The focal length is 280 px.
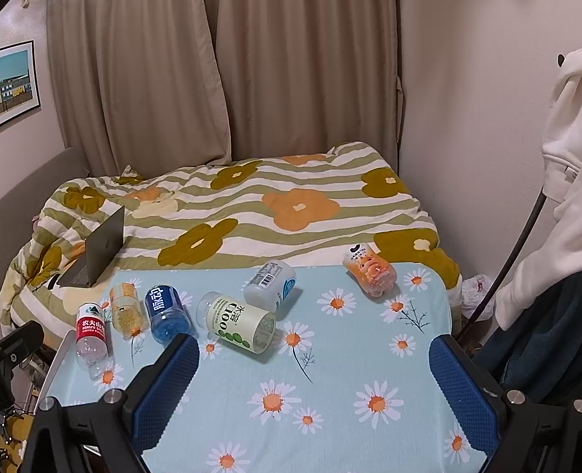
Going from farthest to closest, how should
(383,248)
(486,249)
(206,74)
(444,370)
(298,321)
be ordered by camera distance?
(206,74) → (486,249) → (383,248) → (298,321) → (444,370)

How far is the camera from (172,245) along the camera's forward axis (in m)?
0.97

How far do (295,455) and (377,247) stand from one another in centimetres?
53.2

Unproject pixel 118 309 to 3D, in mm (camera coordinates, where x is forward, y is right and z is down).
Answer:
(391, -298, 116)

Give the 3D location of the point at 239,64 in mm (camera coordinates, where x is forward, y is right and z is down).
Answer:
(1290, -301, -952)

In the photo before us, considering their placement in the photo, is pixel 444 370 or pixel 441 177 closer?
pixel 444 370

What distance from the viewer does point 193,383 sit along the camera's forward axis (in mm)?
340

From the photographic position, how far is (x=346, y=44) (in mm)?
1272

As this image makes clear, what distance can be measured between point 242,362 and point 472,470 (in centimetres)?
35.3

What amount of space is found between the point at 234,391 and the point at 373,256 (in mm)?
301

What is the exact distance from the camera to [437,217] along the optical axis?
1098 millimetres

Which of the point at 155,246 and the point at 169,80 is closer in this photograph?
the point at 155,246

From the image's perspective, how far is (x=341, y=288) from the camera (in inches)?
18.37

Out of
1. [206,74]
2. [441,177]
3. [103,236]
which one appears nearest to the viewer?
[103,236]

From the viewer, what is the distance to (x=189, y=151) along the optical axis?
1563mm

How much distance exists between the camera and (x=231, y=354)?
379mm

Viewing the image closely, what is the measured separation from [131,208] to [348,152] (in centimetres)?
113.2

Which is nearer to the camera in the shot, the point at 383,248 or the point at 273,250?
the point at 383,248

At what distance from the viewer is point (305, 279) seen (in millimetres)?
494

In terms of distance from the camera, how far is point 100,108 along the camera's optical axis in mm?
1348

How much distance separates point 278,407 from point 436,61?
1291mm

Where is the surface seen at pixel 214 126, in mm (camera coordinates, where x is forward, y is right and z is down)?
(1435, -441, -624)

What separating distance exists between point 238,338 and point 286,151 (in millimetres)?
1447
